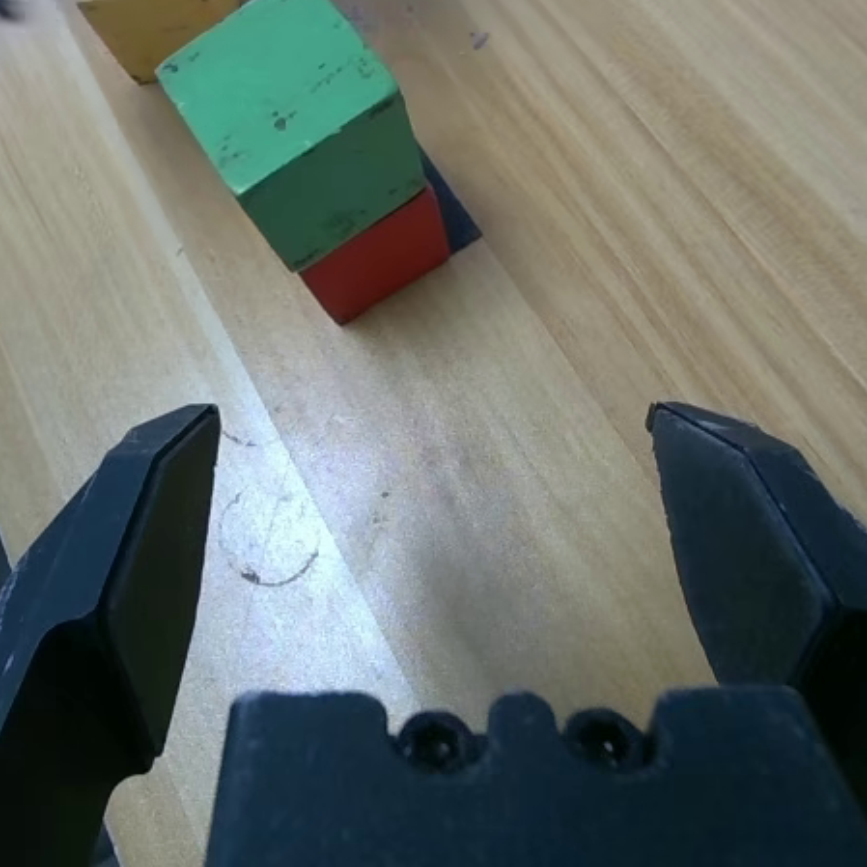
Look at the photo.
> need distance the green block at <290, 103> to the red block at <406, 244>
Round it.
Roughly 2 in
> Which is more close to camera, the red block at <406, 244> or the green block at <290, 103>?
The green block
